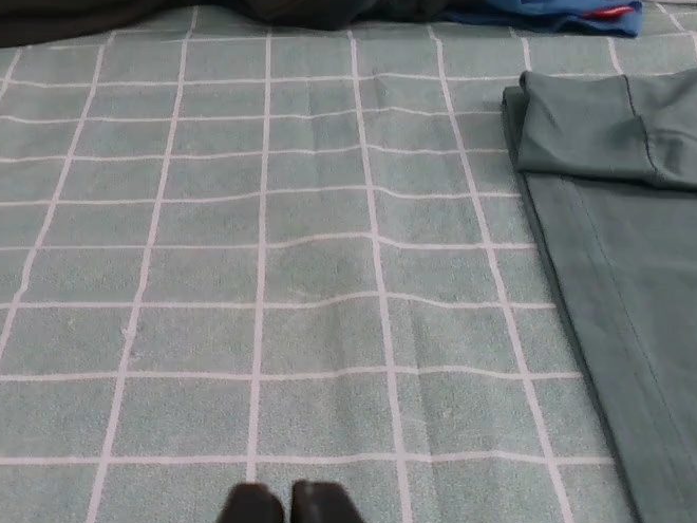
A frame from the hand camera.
Prompt: Looking at this photo, is the point at [478, 173] or the point at [203, 260] farther from where the picture was taken?
(a) the point at [203, 260]
(b) the point at [478, 173]
Response: b

Prompt: Need depth of the point at [420, 241] from the camera.
(a) 938 millimeters
(b) 617 millimeters
(c) 405 millimeters
(d) 266 millimeters
Response: c

Prompt: Based on this photo, what's the distance between the point at [445, 305] and the point at [579, 281]?
(a) 118 millimeters
(b) 537 millimeters
(c) 252 millimeters
(d) 55 millimeters
Response: d

Prompt: Quick sanity check: the point at [152, 302] more than 510 millimeters out from the camera?
(a) Yes
(b) No
Response: b

Prompt: What distance is there between the point at [155, 211] and the point at [152, 302]?
(a) 67 millimeters
(b) 30 millimeters
(c) 146 millimeters
Response: a

Prompt: is the point at [579, 281] closer than 200 millimeters to the camera
(a) No
(b) Yes
Response: a

